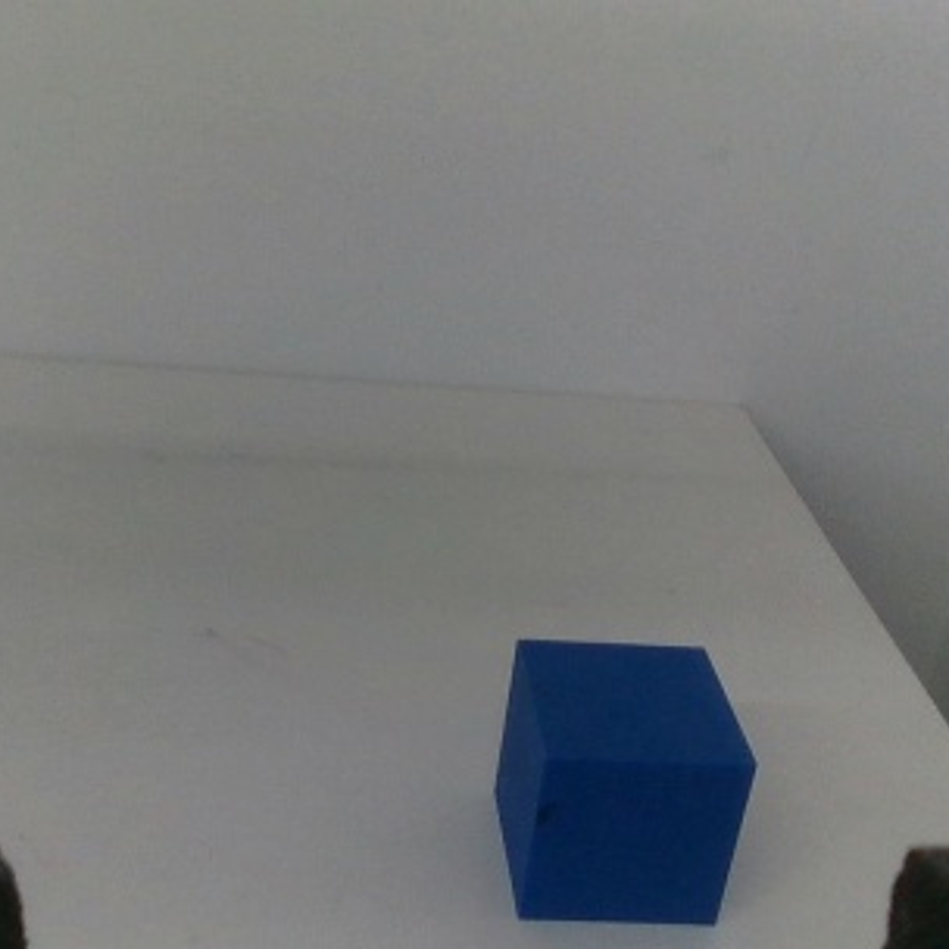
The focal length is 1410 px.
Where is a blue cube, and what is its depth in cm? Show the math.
Position in the image: (619, 778)
Endpoints: (619, 923), (631, 646)
Size in the image = sqrt((631 - 619)**2 + (923 - 646)**2) = 277 px
True size ~ 6.9 cm
Distance = focal length * true size / size in the image = 1410 * 6.9 / 277 = 35.1 cm
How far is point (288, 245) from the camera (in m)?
0.609
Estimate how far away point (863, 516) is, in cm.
68.1
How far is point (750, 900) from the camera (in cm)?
35.7
